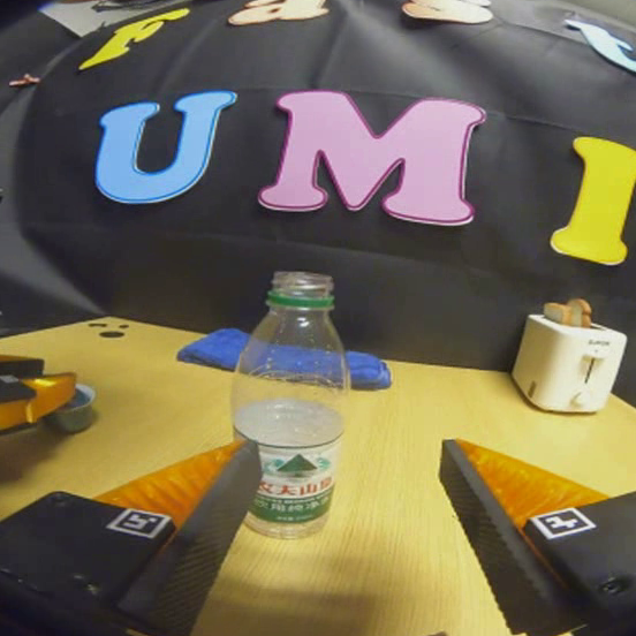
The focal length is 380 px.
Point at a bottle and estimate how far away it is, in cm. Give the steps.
Position in the image: (290, 381)
Edge pixels: (231, 397), (341, 410)
Size in the image = √((341 − 231)² + (410 − 397)²) = 111 px
Real size ≈ 6.2 cm
Distance = focal length × real size ÷ size in the image = 380 × 6.2 ÷ 111 = 21.2 cm
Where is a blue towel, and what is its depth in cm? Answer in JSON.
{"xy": [214, 353], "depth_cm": 61.2}
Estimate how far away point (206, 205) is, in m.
0.688
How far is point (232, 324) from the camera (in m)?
0.766
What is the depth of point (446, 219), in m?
0.645
